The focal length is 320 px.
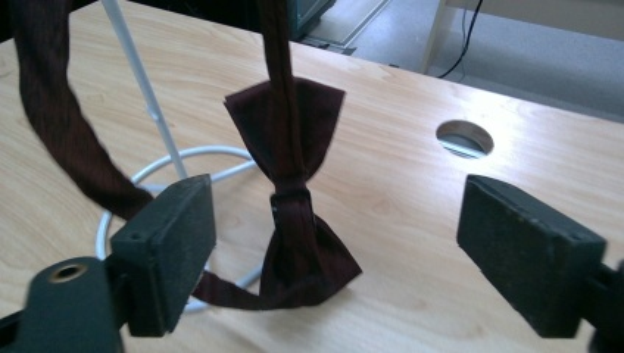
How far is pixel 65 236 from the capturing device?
0.225 meters

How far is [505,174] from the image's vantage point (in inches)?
10.18

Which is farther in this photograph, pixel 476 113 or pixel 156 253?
pixel 476 113

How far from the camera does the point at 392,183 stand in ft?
0.829

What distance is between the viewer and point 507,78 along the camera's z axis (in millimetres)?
1497

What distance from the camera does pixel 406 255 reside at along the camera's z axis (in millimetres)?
212

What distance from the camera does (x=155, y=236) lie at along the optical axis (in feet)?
0.206

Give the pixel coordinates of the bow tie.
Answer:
[298,221]

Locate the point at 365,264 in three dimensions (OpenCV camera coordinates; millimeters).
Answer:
(35, 57, 209)

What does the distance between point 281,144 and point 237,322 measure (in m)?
0.118

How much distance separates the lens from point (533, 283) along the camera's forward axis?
7.0 centimetres

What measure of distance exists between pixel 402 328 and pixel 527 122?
0.237 m

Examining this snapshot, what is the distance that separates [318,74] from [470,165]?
0.184m

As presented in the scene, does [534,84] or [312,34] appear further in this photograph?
[312,34]

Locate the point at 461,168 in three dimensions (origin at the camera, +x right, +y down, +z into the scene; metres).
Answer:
(0.123, -0.006, 0.263)

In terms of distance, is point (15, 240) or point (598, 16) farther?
point (598, 16)

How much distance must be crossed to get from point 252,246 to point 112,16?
0.490ft

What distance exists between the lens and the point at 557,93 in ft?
4.657
